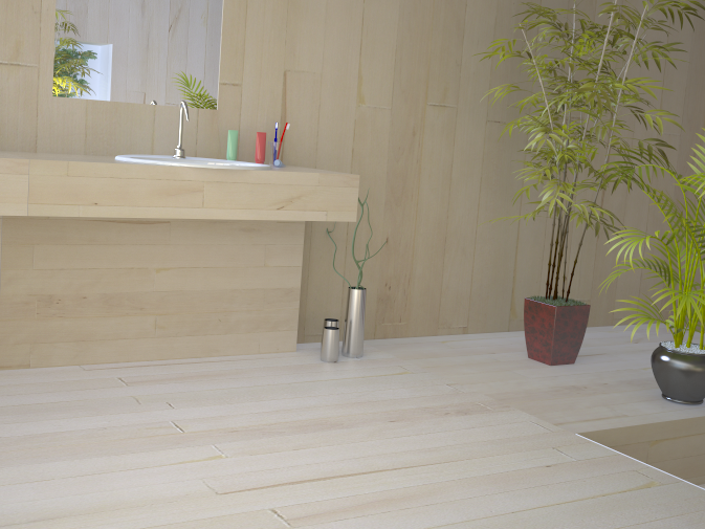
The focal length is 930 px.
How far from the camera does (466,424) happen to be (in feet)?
10.1

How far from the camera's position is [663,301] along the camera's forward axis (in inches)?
207

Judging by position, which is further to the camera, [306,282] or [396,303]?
[396,303]

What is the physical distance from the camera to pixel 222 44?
3660mm

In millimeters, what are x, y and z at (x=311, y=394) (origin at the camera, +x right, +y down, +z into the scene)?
(-146, 460, 3293)

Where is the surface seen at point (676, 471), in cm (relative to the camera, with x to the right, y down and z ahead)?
(116, 75, 339)

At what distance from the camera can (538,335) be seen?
4050mm

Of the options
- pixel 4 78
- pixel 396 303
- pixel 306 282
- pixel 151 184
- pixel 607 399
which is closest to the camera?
pixel 151 184

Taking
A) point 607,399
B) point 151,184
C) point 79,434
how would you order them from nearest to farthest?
point 79,434 < point 151,184 < point 607,399

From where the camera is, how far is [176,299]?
3583 mm

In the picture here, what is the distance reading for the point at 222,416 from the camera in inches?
117

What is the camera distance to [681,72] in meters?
5.05

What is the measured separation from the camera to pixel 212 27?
3630mm

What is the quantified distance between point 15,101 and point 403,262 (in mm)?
1853

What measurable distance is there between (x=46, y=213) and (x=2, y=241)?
43 centimetres

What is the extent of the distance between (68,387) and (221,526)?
1.21 meters

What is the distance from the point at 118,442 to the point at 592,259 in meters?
3.03

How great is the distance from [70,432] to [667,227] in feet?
11.9

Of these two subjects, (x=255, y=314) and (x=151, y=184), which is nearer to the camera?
(x=151, y=184)

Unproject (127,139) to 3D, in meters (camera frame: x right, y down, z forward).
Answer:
(-0.86, -0.48, 3.52)

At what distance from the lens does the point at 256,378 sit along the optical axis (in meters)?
3.44

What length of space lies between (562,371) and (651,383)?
36 centimetres

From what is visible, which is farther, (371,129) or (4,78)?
(371,129)
